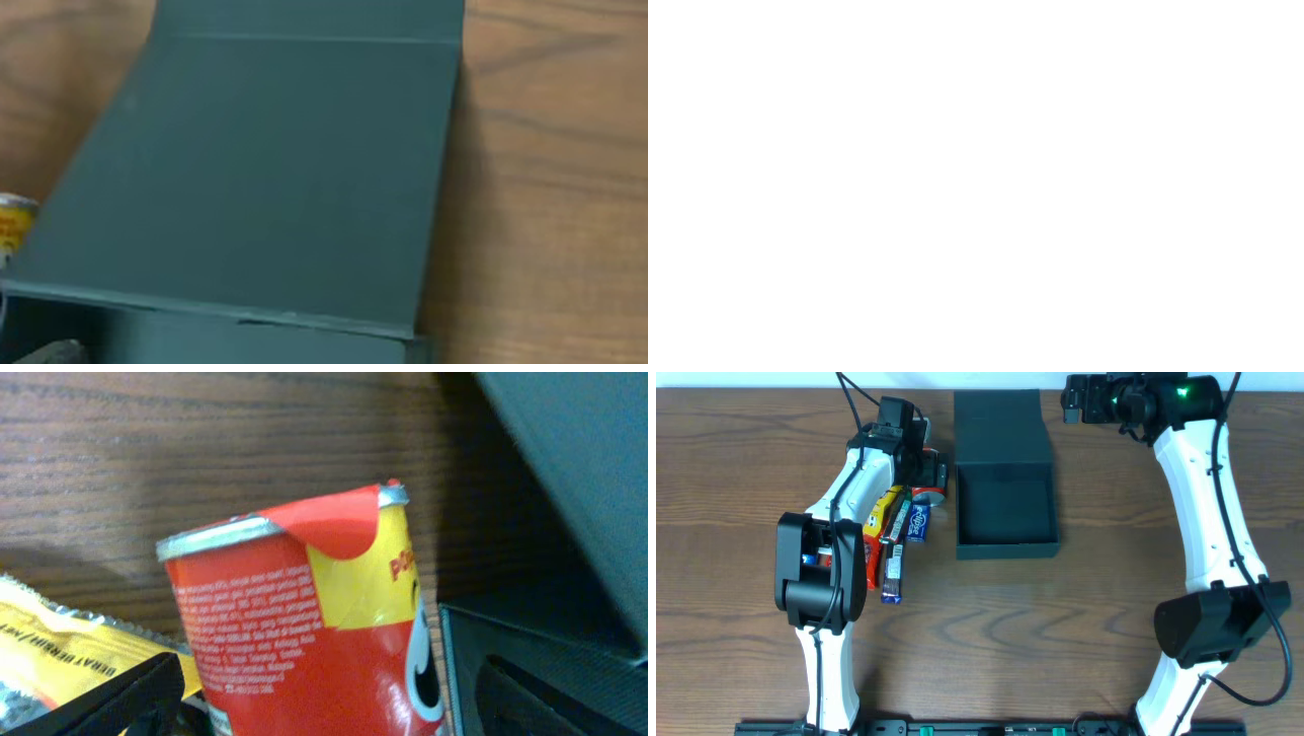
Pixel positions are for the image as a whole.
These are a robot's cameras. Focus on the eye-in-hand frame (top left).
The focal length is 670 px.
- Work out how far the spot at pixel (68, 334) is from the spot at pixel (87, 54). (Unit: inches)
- They're about 7.2in apart.
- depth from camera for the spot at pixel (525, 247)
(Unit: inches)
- Estimated at 13.8in.
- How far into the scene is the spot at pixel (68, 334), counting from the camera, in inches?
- Around 14.8in.
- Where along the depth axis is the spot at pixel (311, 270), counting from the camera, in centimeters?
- I'd say 30.4cm.
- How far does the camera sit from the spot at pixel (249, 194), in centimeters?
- That's 34.0cm.
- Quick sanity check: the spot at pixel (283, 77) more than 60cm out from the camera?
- Nope
